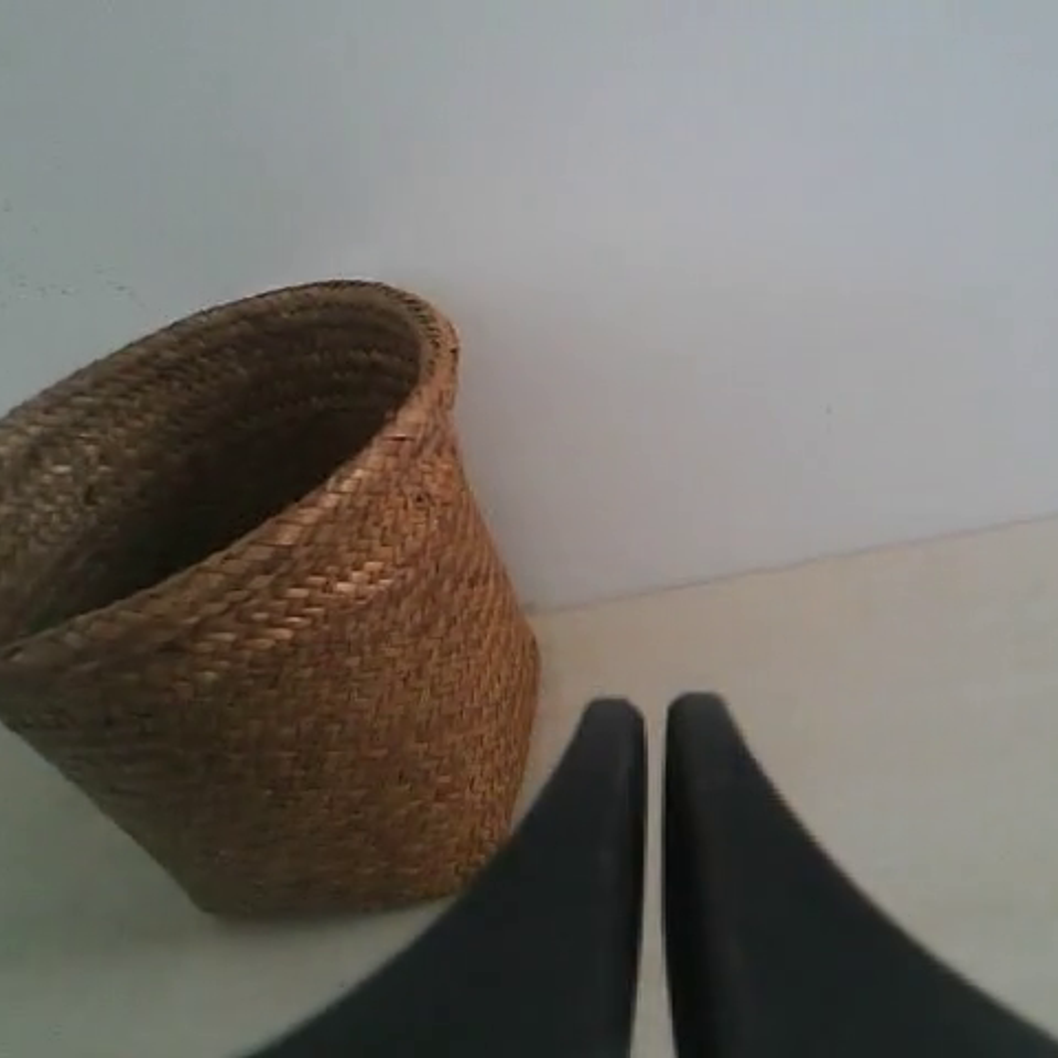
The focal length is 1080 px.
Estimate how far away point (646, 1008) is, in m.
0.443
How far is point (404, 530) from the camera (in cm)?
43.2
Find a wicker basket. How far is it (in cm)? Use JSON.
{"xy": [236, 605], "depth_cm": 37.8}
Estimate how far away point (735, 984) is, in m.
0.067
